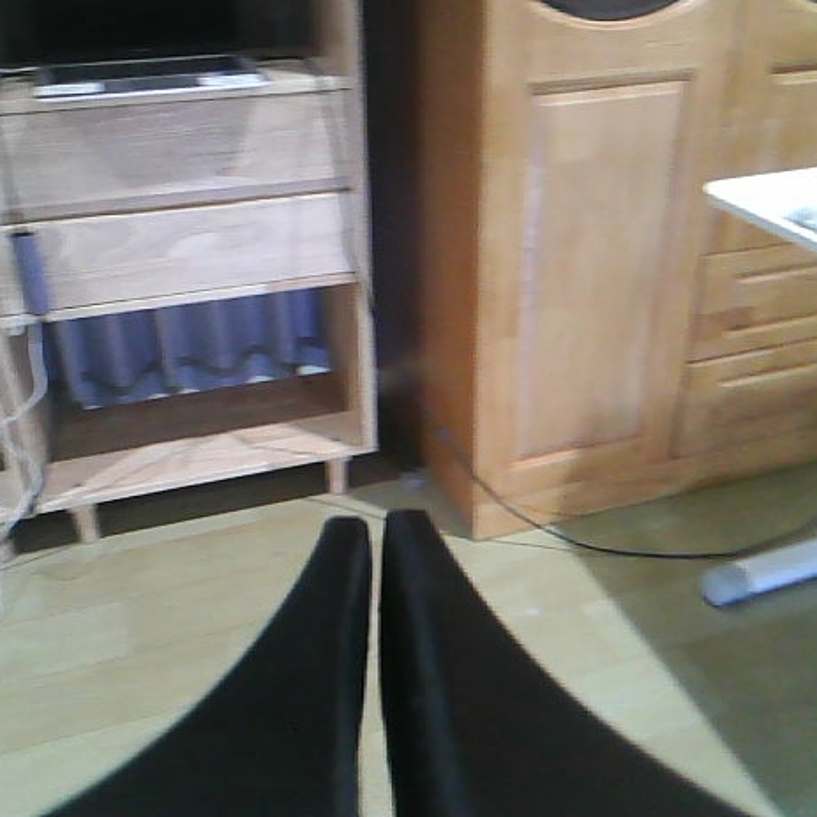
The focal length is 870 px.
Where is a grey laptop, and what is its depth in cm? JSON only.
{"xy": [131, 82], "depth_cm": 122.0}
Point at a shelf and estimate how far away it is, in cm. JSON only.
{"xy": [166, 251], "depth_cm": 131.4}
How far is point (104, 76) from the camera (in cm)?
124.6
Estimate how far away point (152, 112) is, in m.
1.217
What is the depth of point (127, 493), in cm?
151.8
